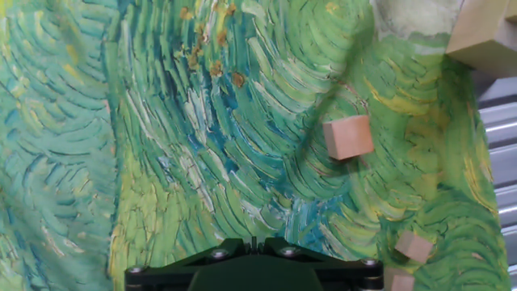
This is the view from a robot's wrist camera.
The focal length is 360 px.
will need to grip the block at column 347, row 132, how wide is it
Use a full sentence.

A grasp on the block at column 347, row 132 requires a jaw opening of about 1.5 in.

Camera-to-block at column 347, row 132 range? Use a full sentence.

Along the camera's viewing axis, the block at column 347, row 132 is 11.9 in out.

